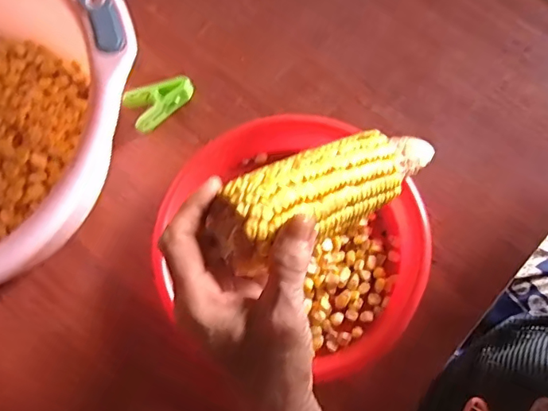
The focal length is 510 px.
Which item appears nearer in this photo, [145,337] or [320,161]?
[320,161]

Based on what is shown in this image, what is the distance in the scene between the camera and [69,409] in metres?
0.38

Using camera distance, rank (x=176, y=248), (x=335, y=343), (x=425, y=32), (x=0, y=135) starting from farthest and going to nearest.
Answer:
1. (x=425, y=32)
2. (x=0, y=135)
3. (x=335, y=343)
4. (x=176, y=248)

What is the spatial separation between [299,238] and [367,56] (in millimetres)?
267

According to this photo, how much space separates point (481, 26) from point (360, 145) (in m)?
0.24

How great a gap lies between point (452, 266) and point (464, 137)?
11.6cm

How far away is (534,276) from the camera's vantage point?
46.9 cm

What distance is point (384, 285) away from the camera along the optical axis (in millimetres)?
392

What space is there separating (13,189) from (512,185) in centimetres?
39.8

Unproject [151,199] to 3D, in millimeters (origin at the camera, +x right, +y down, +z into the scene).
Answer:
(-102, -4, 444)

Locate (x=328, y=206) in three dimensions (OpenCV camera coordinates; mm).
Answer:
(30, 1, 284)

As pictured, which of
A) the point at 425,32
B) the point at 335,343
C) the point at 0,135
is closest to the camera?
the point at 335,343

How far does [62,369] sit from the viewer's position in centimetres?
39.8

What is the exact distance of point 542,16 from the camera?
18.34 inches

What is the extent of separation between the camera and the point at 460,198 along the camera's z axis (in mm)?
416

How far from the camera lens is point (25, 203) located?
1.375 ft

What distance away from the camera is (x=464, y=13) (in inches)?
18.68

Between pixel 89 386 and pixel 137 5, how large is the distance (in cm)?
33.8

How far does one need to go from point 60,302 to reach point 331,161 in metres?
0.26

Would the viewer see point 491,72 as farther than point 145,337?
Yes

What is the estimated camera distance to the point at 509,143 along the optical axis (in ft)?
1.40

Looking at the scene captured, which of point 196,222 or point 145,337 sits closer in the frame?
point 196,222

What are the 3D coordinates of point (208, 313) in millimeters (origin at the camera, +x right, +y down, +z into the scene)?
(-32, 55, 258)
